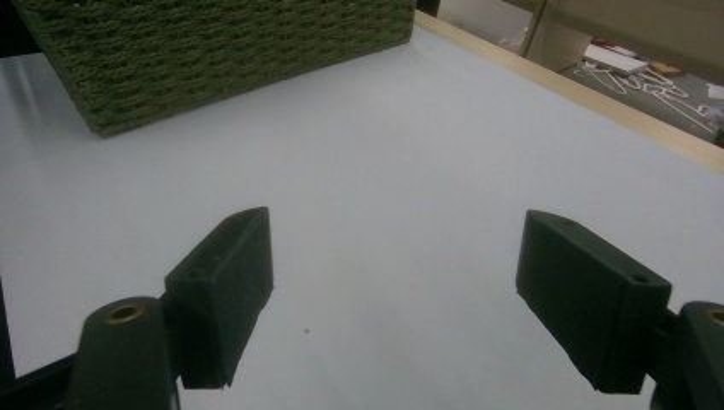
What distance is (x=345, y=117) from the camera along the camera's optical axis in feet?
1.17

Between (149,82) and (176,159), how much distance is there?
7.3 centimetres

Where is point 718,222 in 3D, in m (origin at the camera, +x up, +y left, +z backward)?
(-0.014, -0.275, -0.285)

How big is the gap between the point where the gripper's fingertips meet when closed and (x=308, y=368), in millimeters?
118

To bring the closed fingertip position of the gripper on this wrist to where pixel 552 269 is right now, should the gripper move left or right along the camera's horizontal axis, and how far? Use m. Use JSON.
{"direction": "right", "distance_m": 0.036}

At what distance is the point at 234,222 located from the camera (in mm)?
89

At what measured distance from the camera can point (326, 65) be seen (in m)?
0.42

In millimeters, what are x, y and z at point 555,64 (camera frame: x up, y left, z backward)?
(723, -998, -1893)

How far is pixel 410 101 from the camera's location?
0.38 m

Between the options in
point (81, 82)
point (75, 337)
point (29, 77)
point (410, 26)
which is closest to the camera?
point (75, 337)

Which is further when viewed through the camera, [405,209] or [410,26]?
[410,26]

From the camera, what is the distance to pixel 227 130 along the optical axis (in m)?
0.33

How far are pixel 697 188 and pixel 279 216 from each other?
0.35 m

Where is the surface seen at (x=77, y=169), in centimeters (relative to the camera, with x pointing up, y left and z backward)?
(2.7, 21.9, -28.5)

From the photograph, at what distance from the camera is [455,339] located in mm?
208

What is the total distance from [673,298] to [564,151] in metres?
0.15

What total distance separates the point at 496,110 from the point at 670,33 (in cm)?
139.2

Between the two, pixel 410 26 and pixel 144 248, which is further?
pixel 410 26

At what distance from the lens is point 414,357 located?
0.656 ft

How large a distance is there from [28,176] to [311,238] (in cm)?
22.2

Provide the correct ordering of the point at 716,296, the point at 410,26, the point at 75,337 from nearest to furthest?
the point at 75,337 → the point at 716,296 → the point at 410,26

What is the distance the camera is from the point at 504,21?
2143 mm

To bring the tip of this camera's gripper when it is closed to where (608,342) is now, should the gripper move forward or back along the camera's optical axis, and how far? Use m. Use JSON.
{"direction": "back", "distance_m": 0.042}

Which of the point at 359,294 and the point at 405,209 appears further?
the point at 405,209

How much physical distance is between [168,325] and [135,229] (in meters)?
0.22

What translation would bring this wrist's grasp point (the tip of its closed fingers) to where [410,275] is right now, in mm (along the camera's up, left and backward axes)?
(-38, -22, -123)

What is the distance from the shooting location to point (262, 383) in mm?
186
